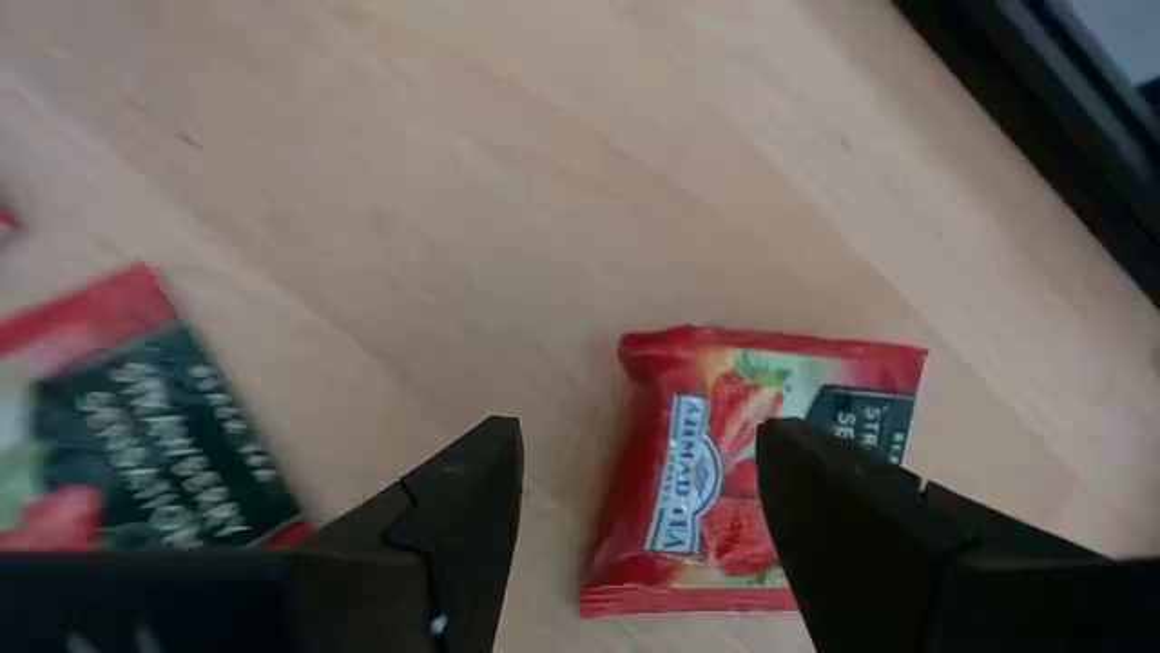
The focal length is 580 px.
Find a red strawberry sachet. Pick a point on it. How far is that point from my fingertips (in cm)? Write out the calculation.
Where the fingertips would meet: pixel (640, 427), depth ~ 10.9 cm
Red strawberry sachet: pixel (686, 552), depth ~ 14.1 cm
Forward = object depth - fingertip depth = 14.1 - 10.9 = 3.2 cm
Right of the fingertips ~ 1.4 cm
Down from the fingertips ~ 3.6 cm
Distance = sqrt(forward**2 + right**2 + down**2) = sqrt(3.2**2 + 1.4**2 + 3.6**2) = 5.0 cm
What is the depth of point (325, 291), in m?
0.129
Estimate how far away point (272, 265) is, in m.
0.126
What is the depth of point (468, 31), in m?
0.144
